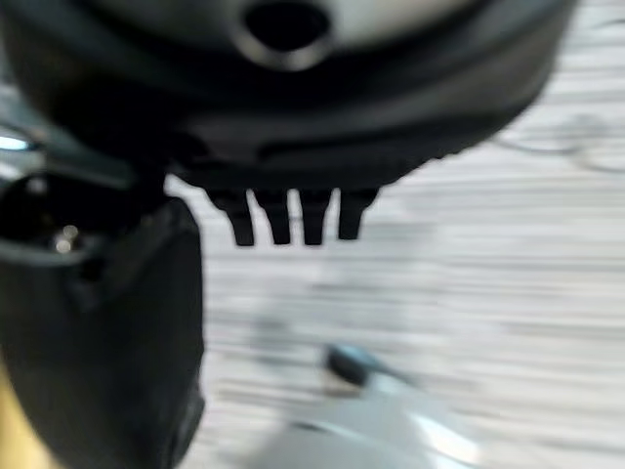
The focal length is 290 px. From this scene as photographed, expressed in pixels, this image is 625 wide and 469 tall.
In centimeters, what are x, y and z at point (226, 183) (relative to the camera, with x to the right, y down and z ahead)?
(-2.0, -1.4, 6.8)

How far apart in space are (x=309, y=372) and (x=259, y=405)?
5.07 inches

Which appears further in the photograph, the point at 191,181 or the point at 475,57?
the point at 191,181

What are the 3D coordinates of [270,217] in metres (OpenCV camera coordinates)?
(-0.017, -0.011, 0.123)

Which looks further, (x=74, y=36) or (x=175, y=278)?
(x=175, y=278)

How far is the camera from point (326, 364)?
1.929ft

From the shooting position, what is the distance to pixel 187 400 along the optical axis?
3.16 inches

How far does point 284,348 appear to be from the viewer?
2.014 feet

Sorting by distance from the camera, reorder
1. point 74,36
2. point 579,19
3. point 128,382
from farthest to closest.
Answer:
point 579,19 → point 128,382 → point 74,36

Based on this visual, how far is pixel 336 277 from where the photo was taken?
0.610 metres

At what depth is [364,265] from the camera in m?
0.600

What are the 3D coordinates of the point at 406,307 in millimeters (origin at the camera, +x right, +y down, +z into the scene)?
(182, 125, 568)

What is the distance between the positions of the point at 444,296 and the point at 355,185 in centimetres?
54.7

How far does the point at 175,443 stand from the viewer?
80 mm

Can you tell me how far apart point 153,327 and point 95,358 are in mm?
11

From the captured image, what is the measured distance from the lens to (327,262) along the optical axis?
0.619m

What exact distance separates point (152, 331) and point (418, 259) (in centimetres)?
56.6

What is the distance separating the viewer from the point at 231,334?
2.122 feet

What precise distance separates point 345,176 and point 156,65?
40mm

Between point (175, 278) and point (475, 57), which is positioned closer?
point (475, 57)

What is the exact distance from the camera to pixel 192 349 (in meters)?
0.077

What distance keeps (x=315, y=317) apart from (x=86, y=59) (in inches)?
23.49

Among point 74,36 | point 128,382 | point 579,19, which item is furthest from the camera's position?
point 579,19
